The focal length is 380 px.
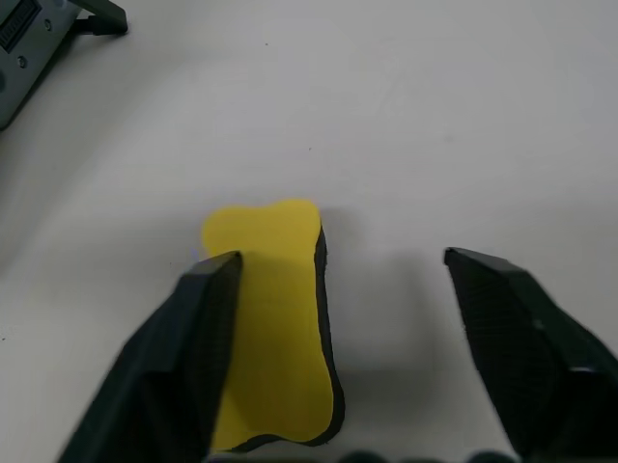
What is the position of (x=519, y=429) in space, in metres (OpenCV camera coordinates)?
(0.040, 0.037, 0.070)

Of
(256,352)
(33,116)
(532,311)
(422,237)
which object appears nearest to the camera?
(532,311)

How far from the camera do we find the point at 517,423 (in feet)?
0.232

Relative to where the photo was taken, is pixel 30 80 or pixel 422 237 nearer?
pixel 422 237

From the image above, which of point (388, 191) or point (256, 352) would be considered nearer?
point (256, 352)

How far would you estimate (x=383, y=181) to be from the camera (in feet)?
0.469

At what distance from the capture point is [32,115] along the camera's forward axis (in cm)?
18.2

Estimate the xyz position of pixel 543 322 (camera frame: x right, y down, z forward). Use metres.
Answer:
(0.042, 0.016, 0.066)

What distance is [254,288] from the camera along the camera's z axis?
0.103m

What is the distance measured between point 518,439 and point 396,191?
0.088 metres

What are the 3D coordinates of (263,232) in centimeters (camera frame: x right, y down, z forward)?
(-1.2, 0.1, 11.4)

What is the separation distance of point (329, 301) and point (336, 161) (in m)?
0.059

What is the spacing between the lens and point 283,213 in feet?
0.385

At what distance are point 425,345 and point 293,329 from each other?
39 mm

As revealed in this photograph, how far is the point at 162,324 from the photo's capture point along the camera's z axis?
0.220 feet

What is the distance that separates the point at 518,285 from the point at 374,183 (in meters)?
0.076

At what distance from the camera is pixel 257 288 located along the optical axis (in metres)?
0.103

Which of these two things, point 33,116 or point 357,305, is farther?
point 33,116

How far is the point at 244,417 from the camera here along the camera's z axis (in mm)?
88

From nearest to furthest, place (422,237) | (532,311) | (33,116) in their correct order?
(532,311), (422,237), (33,116)

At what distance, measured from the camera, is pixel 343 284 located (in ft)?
0.396
